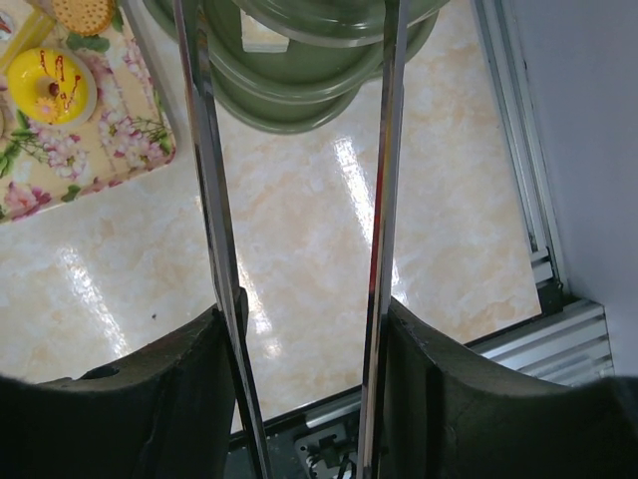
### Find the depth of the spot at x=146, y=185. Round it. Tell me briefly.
Roughly 39 centimetres.

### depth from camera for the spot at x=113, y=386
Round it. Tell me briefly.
6 centimetres or so.

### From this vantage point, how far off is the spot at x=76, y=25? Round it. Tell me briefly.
34 centimetres or so.

